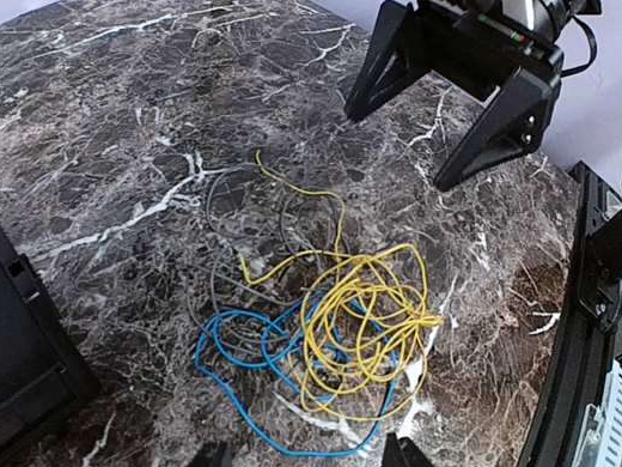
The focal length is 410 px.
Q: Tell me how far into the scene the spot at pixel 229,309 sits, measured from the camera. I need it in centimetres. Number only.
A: 25.7
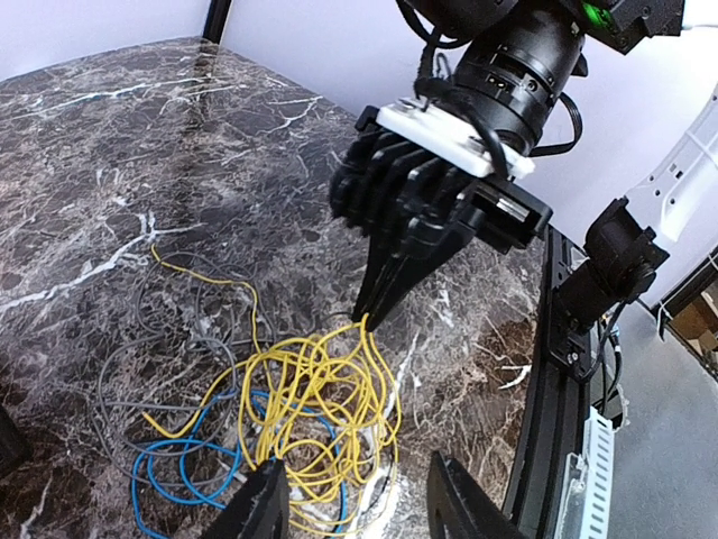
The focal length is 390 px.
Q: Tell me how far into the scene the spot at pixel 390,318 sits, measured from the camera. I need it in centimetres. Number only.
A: 30.7
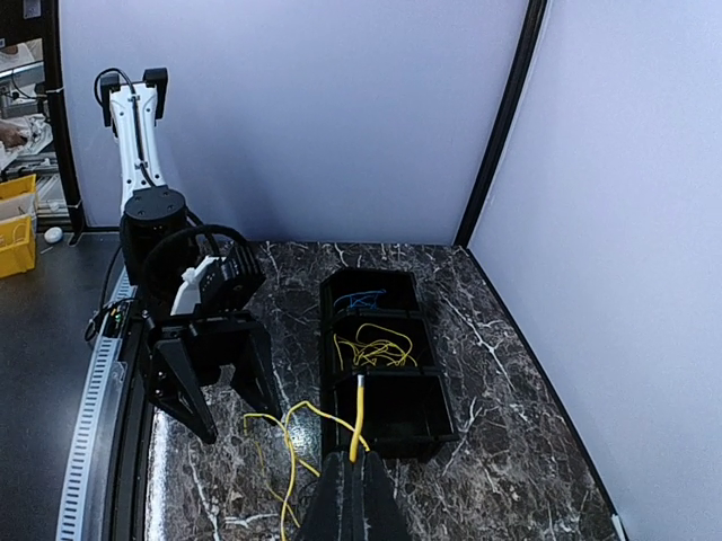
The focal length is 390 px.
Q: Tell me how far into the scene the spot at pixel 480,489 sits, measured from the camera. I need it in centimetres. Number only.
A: 49.4
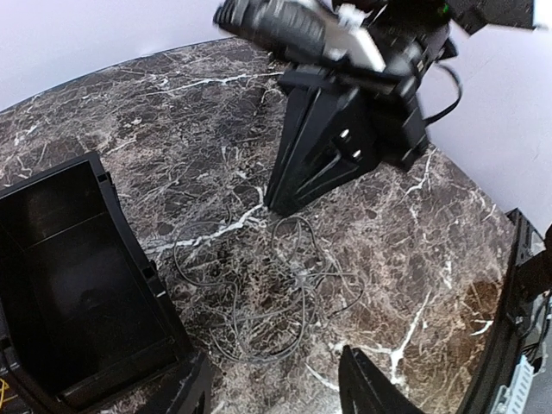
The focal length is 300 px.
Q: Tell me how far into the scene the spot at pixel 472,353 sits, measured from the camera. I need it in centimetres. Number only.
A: 27.5
